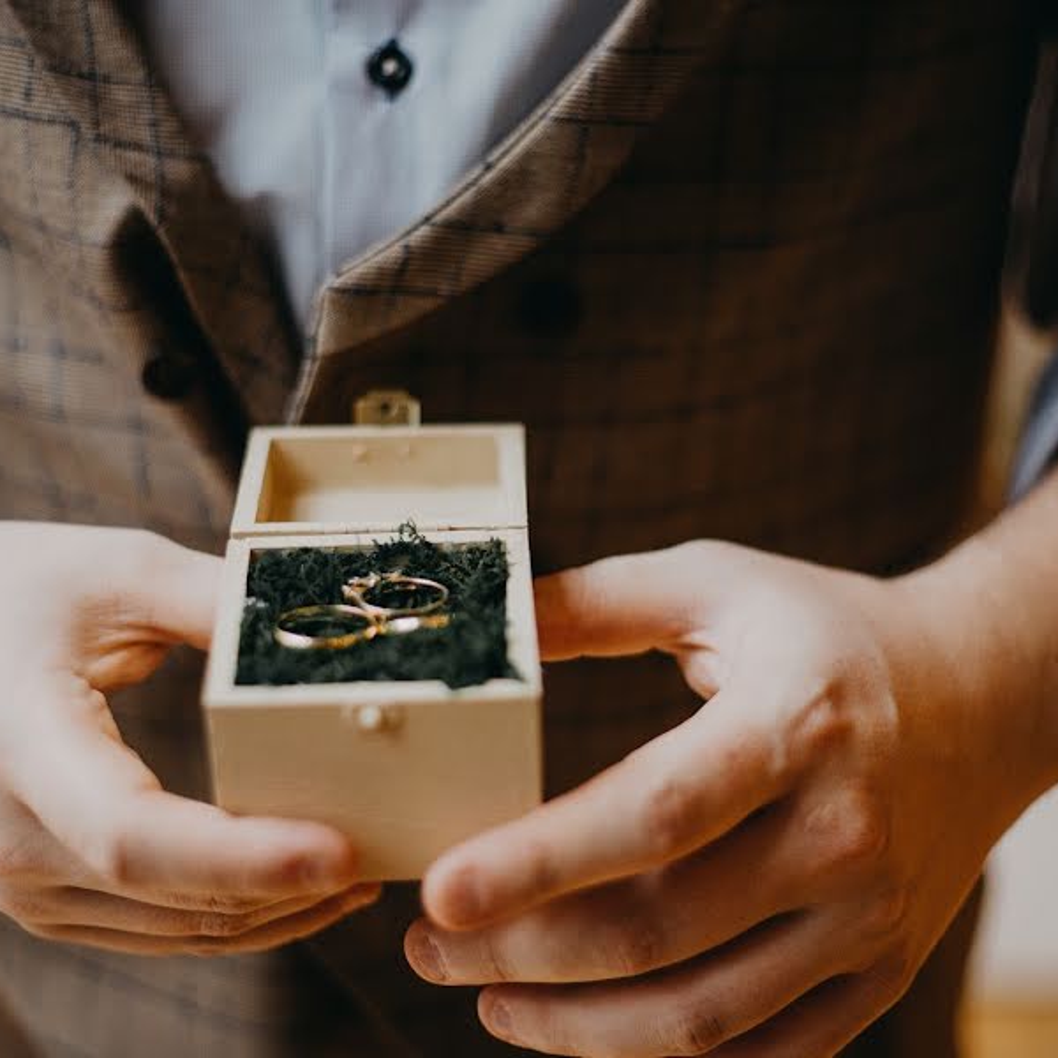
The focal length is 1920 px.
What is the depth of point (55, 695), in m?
0.33
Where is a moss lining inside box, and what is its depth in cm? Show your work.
Pixel: (383, 653)
Endpoints: (242, 618), (503, 610)
Apparent size = √((503 - 242)² + (618 - 610)²) = 261 px
True size ≈ 4.4 cm
Depth = focal length × true size / apparent size = 1920 × 4.4 / 261 = 32.4 cm
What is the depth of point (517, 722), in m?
0.30
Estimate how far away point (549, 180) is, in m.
0.38
